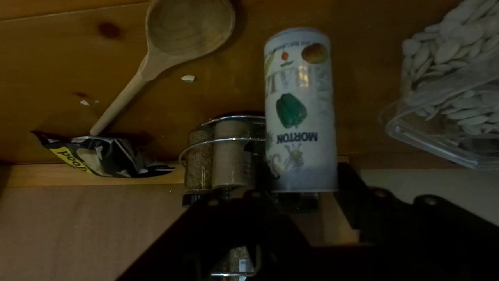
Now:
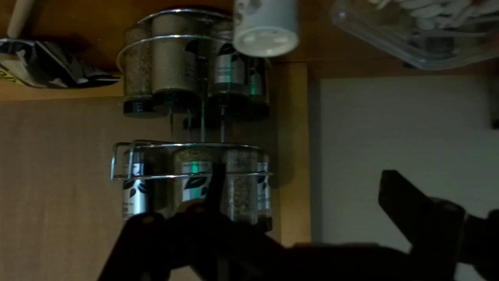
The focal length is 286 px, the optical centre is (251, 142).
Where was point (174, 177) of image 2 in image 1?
[232, 274]
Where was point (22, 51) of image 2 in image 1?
[100, 147]
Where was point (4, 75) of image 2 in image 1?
[78, 165]
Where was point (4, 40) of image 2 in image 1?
[86, 137]
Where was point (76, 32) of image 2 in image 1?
[145, 130]
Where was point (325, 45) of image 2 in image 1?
[367, 141]
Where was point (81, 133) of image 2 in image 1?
[131, 218]
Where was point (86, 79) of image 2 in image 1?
[146, 170]
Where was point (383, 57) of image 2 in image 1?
[425, 150]
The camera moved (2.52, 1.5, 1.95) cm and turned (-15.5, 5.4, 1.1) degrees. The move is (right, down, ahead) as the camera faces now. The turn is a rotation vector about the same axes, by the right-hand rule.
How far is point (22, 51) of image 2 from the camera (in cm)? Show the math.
Match in image 1: (100, 147)
Lens distortion: small
Without the rotation = (100, 147) rotated by (15.5, -5.4, -1.1) degrees = (57, 69)
Shift in x = 57 − 22 = 35 px
Pixels from centre = 57 − 251 = -194 px
Depth = (focal length × move right − pixels from centre × move ahead) ÷ shift = (286 × 2.52 − (-194) × 1.95) ÷ 35 = (720.72 − (-378.3)) ÷ 35 = 1099.02 ÷ 35 = 31.4 cm
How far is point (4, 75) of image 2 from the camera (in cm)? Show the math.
Match in image 1: (78, 165)
Lens distortion: small
Without the rotation = (78, 165) rotated by (15.5, -5.4, -1.1) degrees = (36, 90)
Shift in x = 36 − 4 = 32 px
Pixels from centre = 36 − 251 = -215 px
Depth = (focal length × move right − pixels from centre × move ahead) ÷ shift = (286 × 2.52 − (-215) × 1.95) ÷ 32 = (720.72 − (-419.25)) ÷ 32 = 1139.97 ÷ 32 = 35.6 cm
